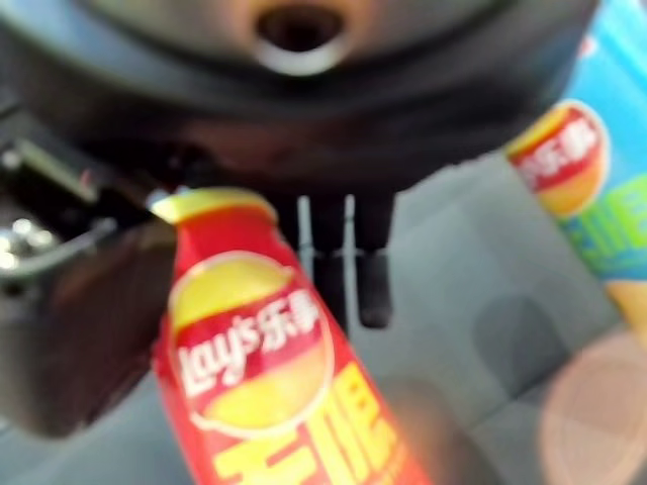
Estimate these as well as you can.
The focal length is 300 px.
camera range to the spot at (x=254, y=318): 8.6 cm.
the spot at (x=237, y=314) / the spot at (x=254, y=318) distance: 0.5 cm.
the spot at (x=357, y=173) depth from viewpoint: 6.9 cm.
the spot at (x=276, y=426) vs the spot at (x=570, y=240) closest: The spot at (x=276, y=426).
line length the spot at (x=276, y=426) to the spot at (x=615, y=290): 15.5 cm.
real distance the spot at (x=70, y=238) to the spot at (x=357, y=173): 6.0 cm.
